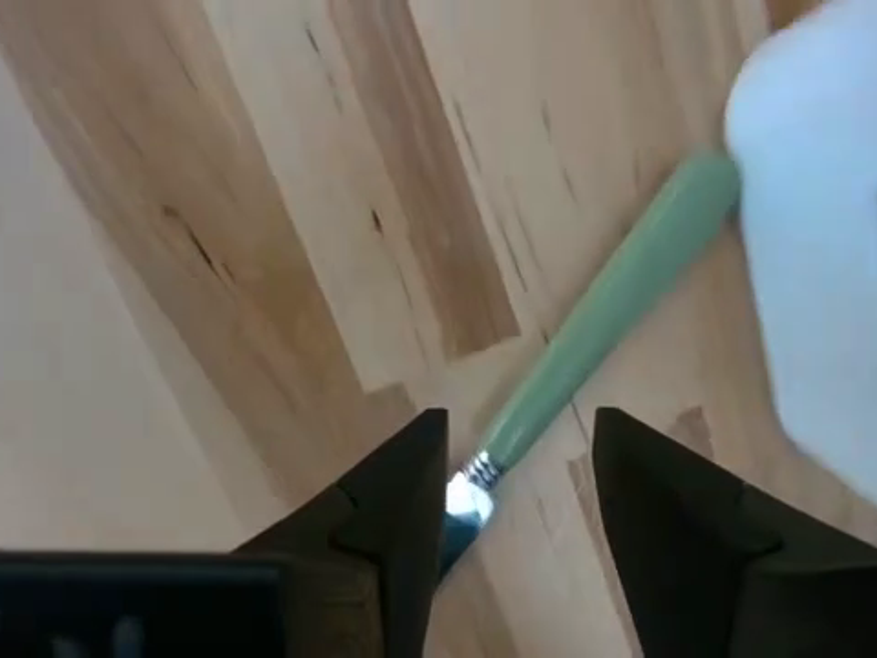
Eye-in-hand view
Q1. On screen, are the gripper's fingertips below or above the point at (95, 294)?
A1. below

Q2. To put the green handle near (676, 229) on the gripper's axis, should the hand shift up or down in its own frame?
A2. up

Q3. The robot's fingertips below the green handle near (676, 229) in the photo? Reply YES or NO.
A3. YES

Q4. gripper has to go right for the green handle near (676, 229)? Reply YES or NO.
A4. YES

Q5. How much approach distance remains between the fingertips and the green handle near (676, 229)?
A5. about 0.058 m

